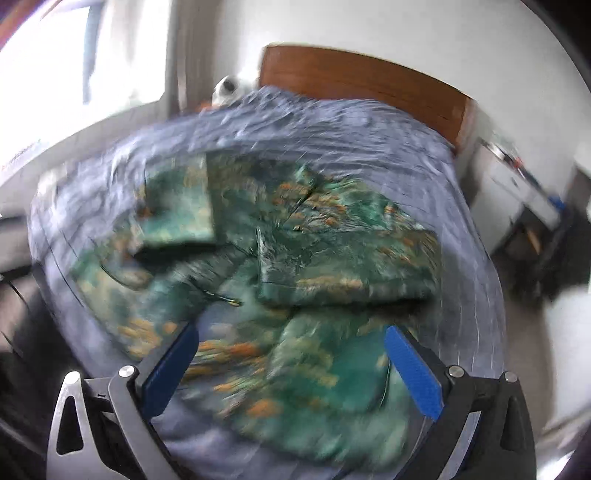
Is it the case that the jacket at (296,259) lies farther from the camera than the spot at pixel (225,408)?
yes
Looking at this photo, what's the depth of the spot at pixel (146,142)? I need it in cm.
66.3 cm
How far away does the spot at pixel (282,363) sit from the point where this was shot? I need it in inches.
8.6 in
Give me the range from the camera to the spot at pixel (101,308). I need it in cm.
22.5 cm
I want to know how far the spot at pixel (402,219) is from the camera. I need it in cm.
46.8 cm
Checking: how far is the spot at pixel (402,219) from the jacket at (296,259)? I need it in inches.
11.8 in
